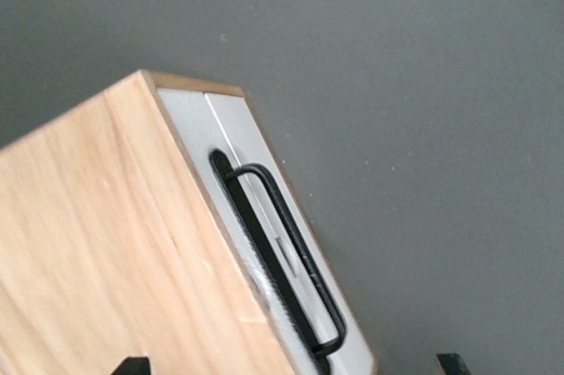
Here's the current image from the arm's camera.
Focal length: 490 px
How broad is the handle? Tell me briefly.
Just about 36 mm.

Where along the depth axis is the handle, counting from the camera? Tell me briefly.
Somewhere near 375 mm.

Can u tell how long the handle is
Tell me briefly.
Around 165 mm long.

